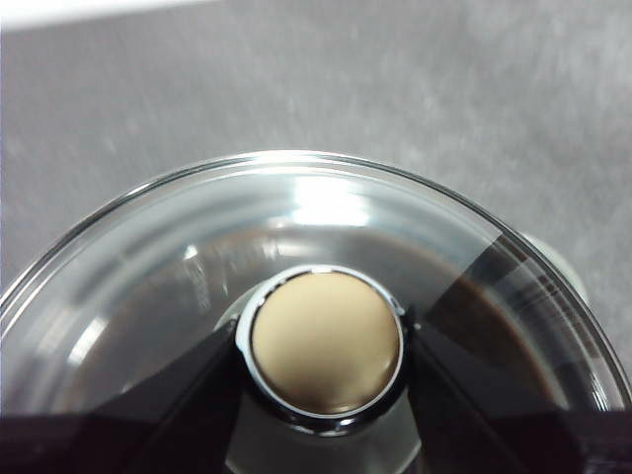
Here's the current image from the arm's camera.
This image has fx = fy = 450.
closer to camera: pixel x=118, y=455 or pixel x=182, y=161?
Of pixel x=118, y=455 and pixel x=182, y=161, nearest the camera position is pixel x=118, y=455.
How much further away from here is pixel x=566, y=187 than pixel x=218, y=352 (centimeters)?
In this image, pixel x=566, y=187 is behind pixel x=218, y=352 by roughly 34.6 cm.
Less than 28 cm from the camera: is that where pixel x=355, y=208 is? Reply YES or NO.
YES
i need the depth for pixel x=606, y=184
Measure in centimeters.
Pixel x=606, y=184 is at a depth of 45.9 cm.
